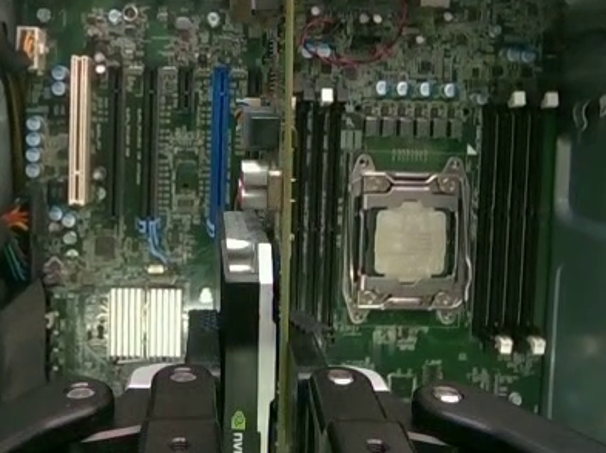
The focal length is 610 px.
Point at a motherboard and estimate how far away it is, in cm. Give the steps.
Location: (424, 93)
Opposite edges: (27, 170), (548, 187)
Span in pixels = √((548 - 27)² + (187 - 170)²) = 521 px
Physical span ≈ 31.4 cm
Depth = focal length · physical span / span in pixels = 610 · 31.4 / 521 = 36.8 cm
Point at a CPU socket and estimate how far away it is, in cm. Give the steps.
Location: (406, 244)
Opposite edges: (405, 309), (409, 173)
Span in pixels = √((409 - 405)² + (309 - 173)²) = 136 px
Physical span ≈ 8.2 cm
Depth = focal length · physical span / span in pixels = 610 · 8.2 / 136 = 36.8 cm
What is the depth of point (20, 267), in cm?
33.5
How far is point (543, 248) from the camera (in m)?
0.37
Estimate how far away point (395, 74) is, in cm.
36.5
